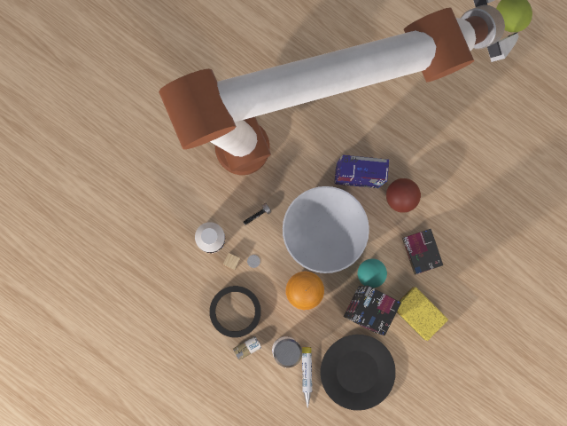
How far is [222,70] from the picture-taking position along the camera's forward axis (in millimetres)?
2449

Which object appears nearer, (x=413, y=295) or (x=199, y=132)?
(x=199, y=132)

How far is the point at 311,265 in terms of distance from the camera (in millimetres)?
2393

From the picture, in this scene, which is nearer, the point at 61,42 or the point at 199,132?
the point at 199,132

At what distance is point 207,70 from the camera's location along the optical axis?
5.675 ft

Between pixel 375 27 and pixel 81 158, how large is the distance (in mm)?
631

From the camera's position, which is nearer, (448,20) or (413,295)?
(448,20)

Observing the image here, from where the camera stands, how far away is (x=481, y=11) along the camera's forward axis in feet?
6.617

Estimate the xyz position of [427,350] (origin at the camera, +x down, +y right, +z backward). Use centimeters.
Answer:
(26.6, 28.0, -242.5)

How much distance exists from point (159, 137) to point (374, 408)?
0.672 m

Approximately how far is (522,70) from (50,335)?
3.464ft

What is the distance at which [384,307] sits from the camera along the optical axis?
7.326 ft

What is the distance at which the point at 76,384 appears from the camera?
2402mm

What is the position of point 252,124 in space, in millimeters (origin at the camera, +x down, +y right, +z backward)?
(-163, -56, -2303)

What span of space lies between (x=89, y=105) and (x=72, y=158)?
0.359ft

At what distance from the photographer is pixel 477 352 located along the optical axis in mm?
2428

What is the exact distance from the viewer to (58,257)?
241.6 cm
